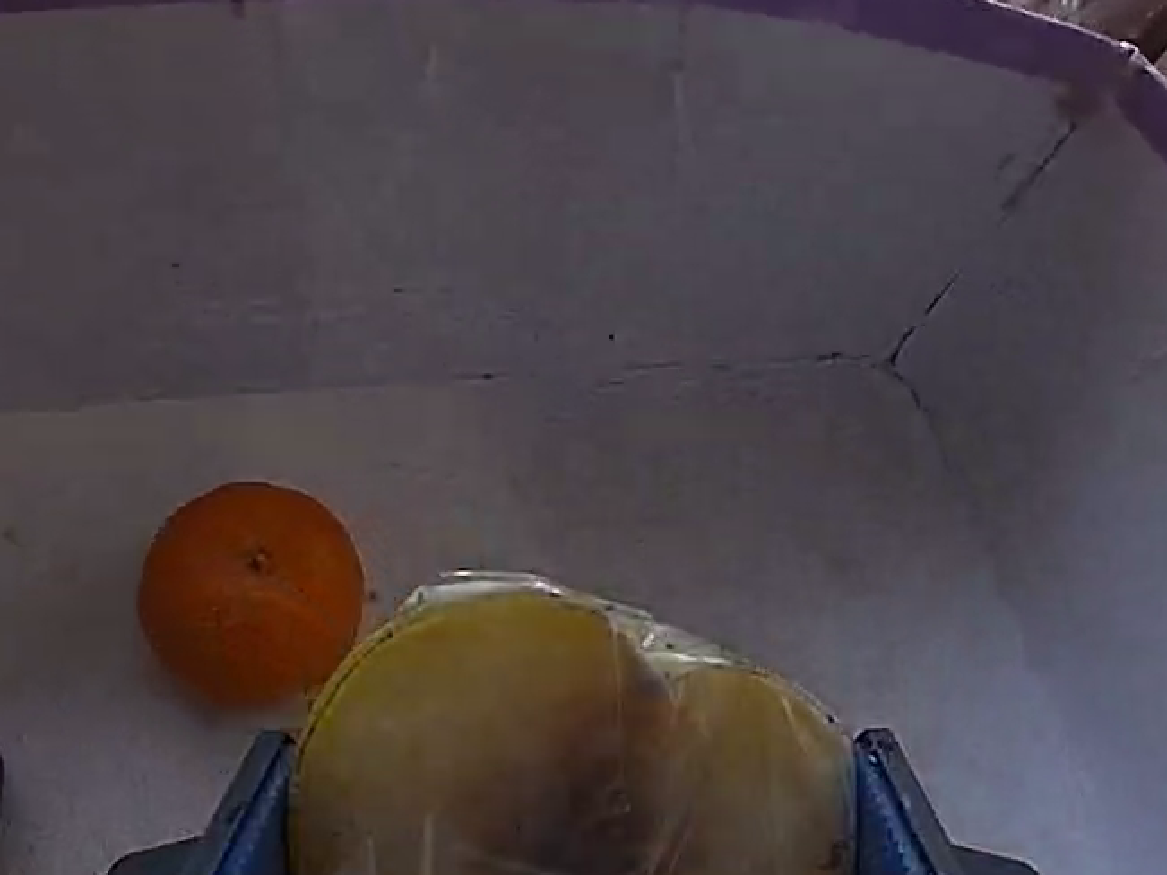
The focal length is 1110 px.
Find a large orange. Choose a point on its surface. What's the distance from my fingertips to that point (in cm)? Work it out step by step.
Where the fingertips would meet: pixel (584, 786), depth ≈ 12.9 cm
Large orange: pixel (253, 583), depth ≈ 18.2 cm
Forward = object depth − fingertip depth = 18.2 − 12.9 = 5.3 cm
Right of the fingertips ≈ -5.6 cm
Down from the fingertips ≈ -1.9 cm
Total distance = √(forward² + right² + down²) = √(5.3² + (-5.6)² + (-1.9)²) = 7.9 cm
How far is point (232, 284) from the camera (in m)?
0.207
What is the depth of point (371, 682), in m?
0.103
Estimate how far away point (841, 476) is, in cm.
26.9
